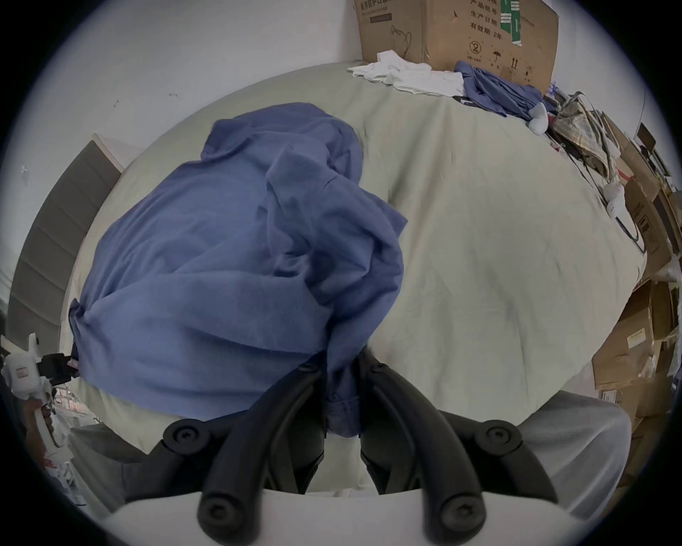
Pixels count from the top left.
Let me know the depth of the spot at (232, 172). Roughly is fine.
21 cm.
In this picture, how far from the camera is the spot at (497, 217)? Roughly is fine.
13 cm.
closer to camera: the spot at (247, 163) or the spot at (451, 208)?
The spot at (451, 208).
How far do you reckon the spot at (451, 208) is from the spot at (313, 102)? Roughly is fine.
33 cm.
